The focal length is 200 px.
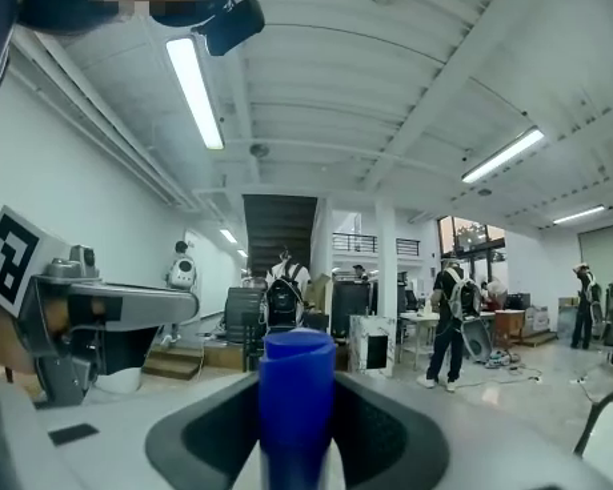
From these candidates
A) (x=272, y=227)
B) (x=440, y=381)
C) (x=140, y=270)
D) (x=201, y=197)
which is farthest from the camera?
(x=272, y=227)

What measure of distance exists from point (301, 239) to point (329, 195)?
1.287m

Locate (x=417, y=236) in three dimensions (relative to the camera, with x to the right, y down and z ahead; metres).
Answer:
(3.900, -0.377, 6.673)

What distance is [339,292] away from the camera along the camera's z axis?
3235 mm

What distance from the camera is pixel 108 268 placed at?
1835mm

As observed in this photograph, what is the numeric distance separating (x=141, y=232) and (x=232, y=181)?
164.0cm

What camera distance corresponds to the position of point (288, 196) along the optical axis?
3828 millimetres

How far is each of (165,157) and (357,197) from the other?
3.121 m

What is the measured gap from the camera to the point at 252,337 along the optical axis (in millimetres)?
2594

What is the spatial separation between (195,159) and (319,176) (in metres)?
1.925

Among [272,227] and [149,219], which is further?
[272,227]

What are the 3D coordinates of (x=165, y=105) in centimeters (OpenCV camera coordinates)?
(-147.2, -156.1, 172.0)

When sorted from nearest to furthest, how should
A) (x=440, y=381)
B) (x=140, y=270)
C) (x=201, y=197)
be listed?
(x=440, y=381)
(x=140, y=270)
(x=201, y=197)

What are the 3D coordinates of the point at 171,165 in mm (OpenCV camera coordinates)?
(-2090, -1307, 2749)

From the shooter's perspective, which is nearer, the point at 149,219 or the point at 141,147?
the point at 141,147

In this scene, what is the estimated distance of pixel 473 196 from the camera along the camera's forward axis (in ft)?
11.198

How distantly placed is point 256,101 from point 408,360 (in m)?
4.298

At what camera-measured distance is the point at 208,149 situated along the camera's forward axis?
100.11 inches

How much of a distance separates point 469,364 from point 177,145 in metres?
5.576

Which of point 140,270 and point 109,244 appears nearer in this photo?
point 109,244

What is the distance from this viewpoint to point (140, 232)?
2.504 metres

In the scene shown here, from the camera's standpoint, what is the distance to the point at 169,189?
2.767 m

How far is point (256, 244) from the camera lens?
14.368 feet
